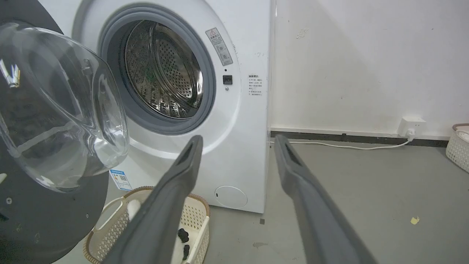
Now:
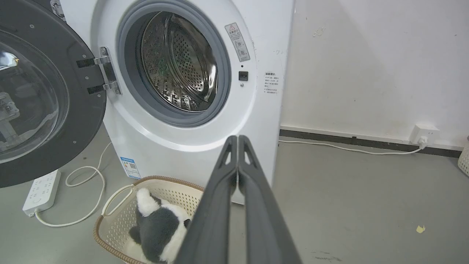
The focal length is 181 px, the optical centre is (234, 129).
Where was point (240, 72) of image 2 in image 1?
[224, 76]
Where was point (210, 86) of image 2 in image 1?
[199, 92]
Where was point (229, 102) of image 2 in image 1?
[216, 106]
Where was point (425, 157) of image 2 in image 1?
[414, 148]
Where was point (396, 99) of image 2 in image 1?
[381, 94]
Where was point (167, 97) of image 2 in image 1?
[155, 106]
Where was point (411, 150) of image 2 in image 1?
[400, 142]
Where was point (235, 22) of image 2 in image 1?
[215, 27]
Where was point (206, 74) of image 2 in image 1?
[194, 81]
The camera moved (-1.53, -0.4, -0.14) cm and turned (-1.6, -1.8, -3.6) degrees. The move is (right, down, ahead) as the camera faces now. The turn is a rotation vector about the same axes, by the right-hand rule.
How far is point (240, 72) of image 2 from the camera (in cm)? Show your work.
Same point in image 1: (224, 76)
Lens distortion: small
Without the rotation = (224, 76) rotated by (1.6, 1.8, 3.6) degrees = (233, 70)
Shift in x = 233 − 240 = -7 px, too small to triangulate
Depth ≈ 42.1 cm
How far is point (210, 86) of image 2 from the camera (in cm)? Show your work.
Same point in image 1: (199, 92)
Lens distortion: small
Without the rotation = (199, 92) rotated by (1.6, 1.8, 3.6) degrees = (207, 85)
Shift in x = 207 − 210 = -3 px, too small to triangulate
Depth ≈ 85.3 cm
